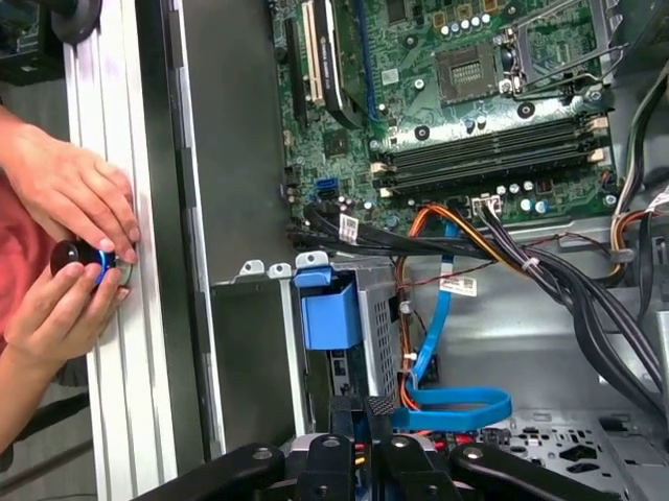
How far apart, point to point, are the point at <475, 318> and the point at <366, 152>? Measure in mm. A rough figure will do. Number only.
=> 161
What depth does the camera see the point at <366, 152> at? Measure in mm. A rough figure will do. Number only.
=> 342
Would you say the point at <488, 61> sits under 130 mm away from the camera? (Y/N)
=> N.
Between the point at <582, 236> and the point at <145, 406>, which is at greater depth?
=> point at <145, 406>
